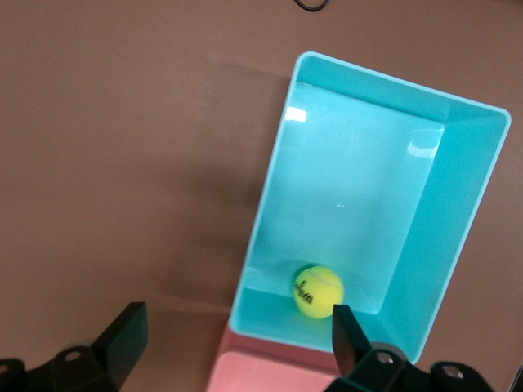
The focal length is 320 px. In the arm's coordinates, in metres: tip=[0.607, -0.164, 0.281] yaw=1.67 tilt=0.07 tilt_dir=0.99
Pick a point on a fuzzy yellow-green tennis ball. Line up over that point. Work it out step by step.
Fuzzy yellow-green tennis ball: at (319, 287)
Where the gripper would land: (242, 208)
Offset right in the picture: about 0.097 m
Offset up in the picture: about -0.097 m
Picture right, in the arm's axes = (cos(yaw), sin(yaw)) = (cos(1.67), sin(1.67)) = (-0.099, 0.995)
Picture up, in the arm's axes = (-sin(yaw), cos(yaw)) = (-0.995, -0.099)
Move = offset right * picture right + offset up * picture up = 0.097 * (-0.099, 0.995) + (-0.097) * (-0.995, -0.099) = (0.087, 0.106) m
Goal = tip + move = (0.607, -0.164) + (0.087, 0.106) = (0.694, -0.058) m
Distance to move = sqrt(0.087^2 + 0.106^2) = 0.137 m
Lined up before the move (within 0.02 m)? 0.137 >= 0.02, so no
